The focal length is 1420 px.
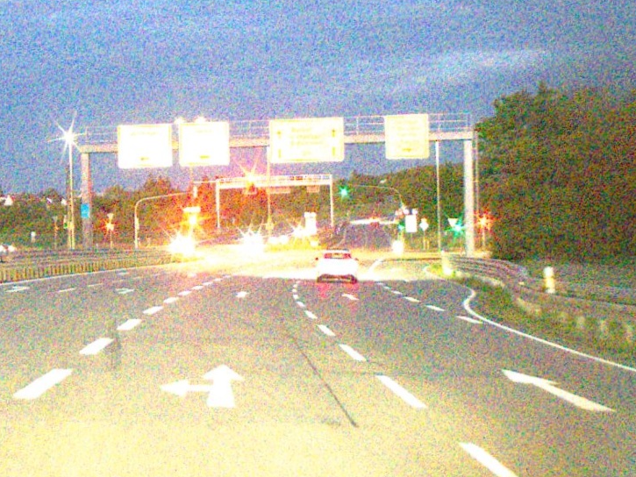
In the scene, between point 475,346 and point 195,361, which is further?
point 475,346

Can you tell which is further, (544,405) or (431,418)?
(544,405)

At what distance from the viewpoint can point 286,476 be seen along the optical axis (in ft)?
31.1

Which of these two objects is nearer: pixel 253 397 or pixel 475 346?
pixel 253 397

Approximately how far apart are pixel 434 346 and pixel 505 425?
411 inches

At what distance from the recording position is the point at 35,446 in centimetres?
1057

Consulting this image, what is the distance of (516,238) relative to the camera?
7914cm

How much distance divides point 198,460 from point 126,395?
454 centimetres

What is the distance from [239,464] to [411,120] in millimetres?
69651

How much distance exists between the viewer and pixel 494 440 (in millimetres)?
11522

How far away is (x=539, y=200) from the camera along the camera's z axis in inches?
3138

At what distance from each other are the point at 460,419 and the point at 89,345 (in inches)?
383

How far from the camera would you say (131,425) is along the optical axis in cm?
1203

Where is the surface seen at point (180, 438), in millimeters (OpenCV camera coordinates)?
(-1089, 1512, 11137)

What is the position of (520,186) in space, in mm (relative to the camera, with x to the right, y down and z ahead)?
(11090, -2737, 79558)

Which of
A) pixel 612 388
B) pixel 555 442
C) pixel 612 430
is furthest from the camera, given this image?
pixel 612 388

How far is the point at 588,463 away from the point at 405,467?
139cm

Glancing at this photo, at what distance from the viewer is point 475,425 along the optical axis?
12569 millimetres

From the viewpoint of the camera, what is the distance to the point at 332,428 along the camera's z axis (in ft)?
40.0

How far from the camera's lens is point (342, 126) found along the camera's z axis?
79146mm

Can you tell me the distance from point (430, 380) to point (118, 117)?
64.1 meters

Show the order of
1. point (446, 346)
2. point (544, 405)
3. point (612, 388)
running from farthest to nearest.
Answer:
point (446, 346), point (612, 388), point (544, 405)

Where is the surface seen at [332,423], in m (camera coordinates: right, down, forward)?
(0.11, 1.52, 12.34)
